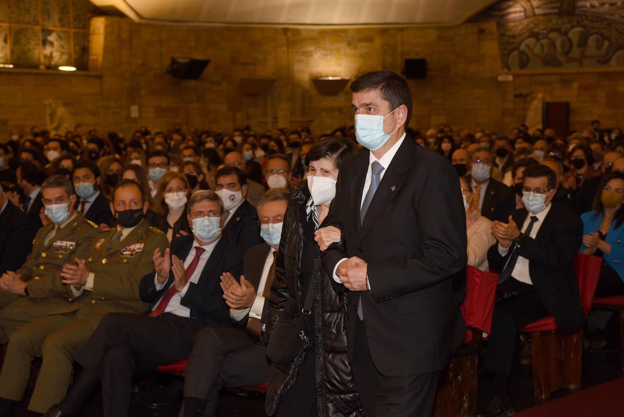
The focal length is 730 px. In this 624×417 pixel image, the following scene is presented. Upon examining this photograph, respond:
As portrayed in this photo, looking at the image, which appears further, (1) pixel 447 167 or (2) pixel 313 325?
(2) pixel 313 325

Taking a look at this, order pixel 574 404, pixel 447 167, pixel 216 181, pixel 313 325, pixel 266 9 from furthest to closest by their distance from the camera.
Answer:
pixel 266 9 → pixel 216 181 → pixel 574 404 → pixel 313 325 → pixel 447 167

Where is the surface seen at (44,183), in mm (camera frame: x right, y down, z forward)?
(-2008, -188, 5473)

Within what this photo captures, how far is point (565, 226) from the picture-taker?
493cm

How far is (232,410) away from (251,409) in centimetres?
13

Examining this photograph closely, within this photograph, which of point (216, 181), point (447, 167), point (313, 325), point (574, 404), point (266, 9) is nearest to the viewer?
point (447, 167)

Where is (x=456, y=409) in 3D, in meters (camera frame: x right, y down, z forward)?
(0.88, 1.23, 4.44)

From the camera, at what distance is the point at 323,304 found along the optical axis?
296 centimetres

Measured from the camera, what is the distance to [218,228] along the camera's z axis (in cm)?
477

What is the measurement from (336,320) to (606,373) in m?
3.31

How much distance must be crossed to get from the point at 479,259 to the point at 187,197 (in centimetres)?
270

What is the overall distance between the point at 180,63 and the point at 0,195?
18.2m

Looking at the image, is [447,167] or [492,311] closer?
[447,167]

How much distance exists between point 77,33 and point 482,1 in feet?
43.8

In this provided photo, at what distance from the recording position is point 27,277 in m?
5.38

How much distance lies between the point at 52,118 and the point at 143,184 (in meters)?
16.5

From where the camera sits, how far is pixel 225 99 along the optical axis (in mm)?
25234

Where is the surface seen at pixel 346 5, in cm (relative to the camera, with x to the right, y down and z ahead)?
(118, -696, 2502)

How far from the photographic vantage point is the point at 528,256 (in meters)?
4.71

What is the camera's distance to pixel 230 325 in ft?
14.9

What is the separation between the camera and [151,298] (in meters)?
4.65

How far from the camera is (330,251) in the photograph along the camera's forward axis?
269 centimetres

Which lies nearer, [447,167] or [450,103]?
[447,167]
